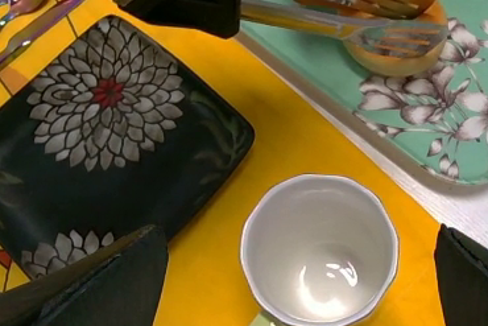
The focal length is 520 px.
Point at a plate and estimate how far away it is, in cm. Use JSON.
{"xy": [115, 144], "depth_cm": 41.8}
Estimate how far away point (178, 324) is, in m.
0.37
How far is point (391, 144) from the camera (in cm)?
39.5
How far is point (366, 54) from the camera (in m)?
0.40
